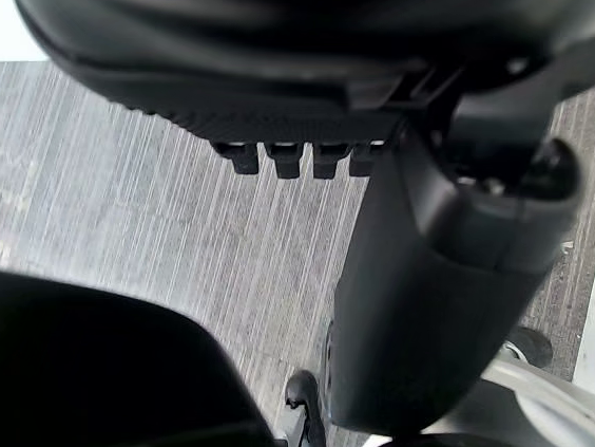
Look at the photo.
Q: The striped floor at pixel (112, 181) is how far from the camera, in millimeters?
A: Roughly 910mm.
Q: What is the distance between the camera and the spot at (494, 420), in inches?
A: Roughly 4.4in.
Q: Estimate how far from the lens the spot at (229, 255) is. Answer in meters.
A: Roughly 0.731m.
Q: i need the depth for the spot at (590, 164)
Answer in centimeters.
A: Roughly 52.5cm.
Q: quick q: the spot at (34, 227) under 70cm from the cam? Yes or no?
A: No.
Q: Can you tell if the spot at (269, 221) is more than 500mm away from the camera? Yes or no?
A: Yes.
